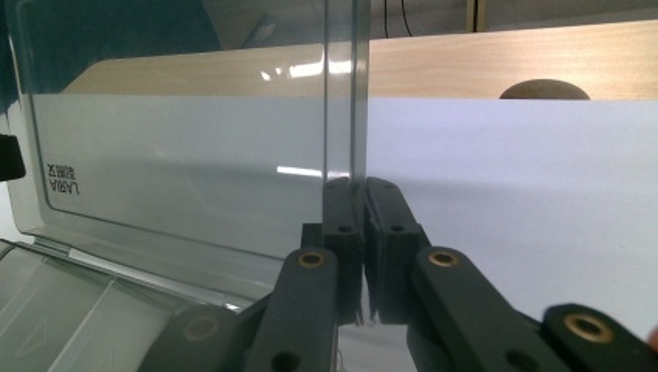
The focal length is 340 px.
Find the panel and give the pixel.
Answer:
(342, 101)

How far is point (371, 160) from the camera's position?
0.623 feet

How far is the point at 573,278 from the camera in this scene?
0.128 metres

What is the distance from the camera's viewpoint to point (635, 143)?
6.04 inches

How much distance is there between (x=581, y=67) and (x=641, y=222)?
0.133 metres

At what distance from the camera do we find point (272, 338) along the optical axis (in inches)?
2.02

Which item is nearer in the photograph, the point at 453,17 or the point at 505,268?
the point at 505,268

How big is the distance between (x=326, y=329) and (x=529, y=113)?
0.178 metres

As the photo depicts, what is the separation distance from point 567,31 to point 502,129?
0.131 metres

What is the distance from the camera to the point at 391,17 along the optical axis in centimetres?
133.6

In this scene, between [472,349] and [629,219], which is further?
[629,219]

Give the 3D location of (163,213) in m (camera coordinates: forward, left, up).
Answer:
(0.199, 0.097, -0.016)

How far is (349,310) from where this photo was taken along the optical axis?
0.078 meters

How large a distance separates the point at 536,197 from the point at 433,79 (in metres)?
0.132

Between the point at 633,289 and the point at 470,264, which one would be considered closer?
the point at 470,264

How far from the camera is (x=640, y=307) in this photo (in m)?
0.117

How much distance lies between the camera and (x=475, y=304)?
0.057 metres

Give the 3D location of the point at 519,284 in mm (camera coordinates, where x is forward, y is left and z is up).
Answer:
(132, -75, -39)
